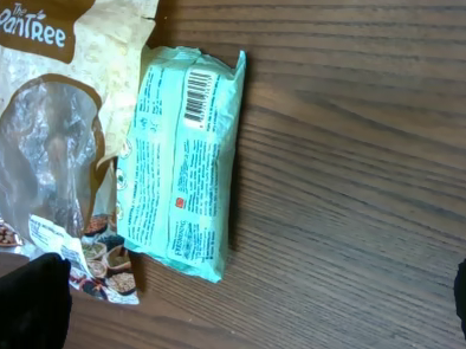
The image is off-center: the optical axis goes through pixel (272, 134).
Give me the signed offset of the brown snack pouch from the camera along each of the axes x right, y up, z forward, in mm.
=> (-116, 66, 210)
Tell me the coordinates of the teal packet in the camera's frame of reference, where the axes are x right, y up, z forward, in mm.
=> (-51, -10, 206)
